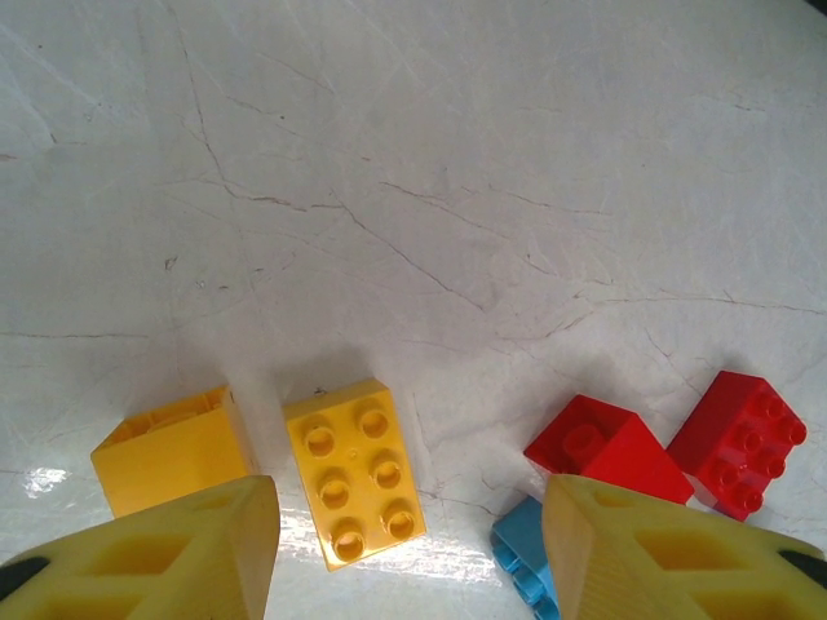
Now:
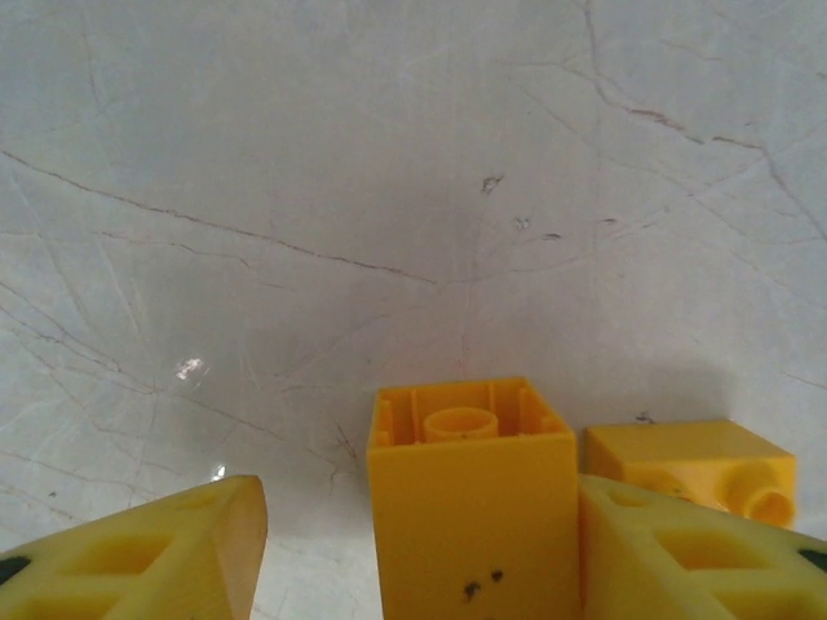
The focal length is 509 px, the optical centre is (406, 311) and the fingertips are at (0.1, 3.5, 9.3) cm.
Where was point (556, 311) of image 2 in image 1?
[239, 336]
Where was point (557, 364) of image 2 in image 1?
[250, 370]
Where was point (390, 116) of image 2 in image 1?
[85, 232]
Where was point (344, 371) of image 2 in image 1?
[94, 414]
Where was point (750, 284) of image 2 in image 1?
[361, 290]
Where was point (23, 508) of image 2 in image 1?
out of view
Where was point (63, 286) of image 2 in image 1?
out of view
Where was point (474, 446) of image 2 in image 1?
[165, 430]
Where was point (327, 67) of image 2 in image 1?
[27, 207]
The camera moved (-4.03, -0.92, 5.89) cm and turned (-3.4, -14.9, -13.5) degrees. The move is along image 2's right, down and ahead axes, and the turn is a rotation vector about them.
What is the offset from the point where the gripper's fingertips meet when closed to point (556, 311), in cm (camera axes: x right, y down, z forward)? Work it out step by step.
Match in image 1: (239, 336)
Lens distortion: small
Corrected for the turn = (239, 336) rotated by (3.4, 14.9, 13.5) degrees = (378, 283)
Disparity in x = 378 - 556 = -178 px
Pixels from centre = 378 - 406 = -28 px
Depth = (focal length · move right - pixels from centre · move ahead) / disparity = (509 · (-4.03) - (-28) · 5.89) / (-178) = (-2051.27 - (-164.92)) / (-178) = -1886.35 / (-178) = 10.6 cm
Right of the camera = (x - centre x) · depth / focal length = (556 - 406) · 10.6 / 509 = 3.1 cm
Down from the camera = (y - centre y) · depth / focal length = (311 - 311) · 10.6 / 509 = 0.0 cm
Offset = (right, down, depth) - fingertips = (3.1, 0.0, 10.6) - (0.1, 3.5, 9.3) = (3.0, -3.5, 1.3) cm
Is that point where the fingertips would close? no
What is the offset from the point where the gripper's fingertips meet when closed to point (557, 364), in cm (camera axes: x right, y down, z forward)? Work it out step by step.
Match in image 1: (250, 370)
Lens distortion: small
Corrected for the turn = (250, 370) rotated by (3.4, 14.9, 13.5) degrees = (381, 317)
Disparity in x = 381 - 557 = -176 px
Pixels from centre = 381 - 406 = -25 px
Depth = (focal length · move right - pixels from centre · move ahead) / disparity = (509 · (-4.03) - (-25) · 5.89) / (-176) = (-2051.27 - (-147.25)) / (-176) = -1904.02 / (-176) = 10.8 cm
Right of the camera = (x - centre x) · depth / focal length = (557 - 406) · 10.8 / 509 = 3.2 cm
Down from the camera = (y - centre y) · depth / focal length = (364 - 311) · 10.8 / 509 = 1.1 cm
Offset = (right, down, depth) - fingertips = (3.2, 1.1, 10.8) - (0.1, 3.5, 9.3) = (3.1, -2.4, 1.5) cm
Is that point where the fingertips would close? no
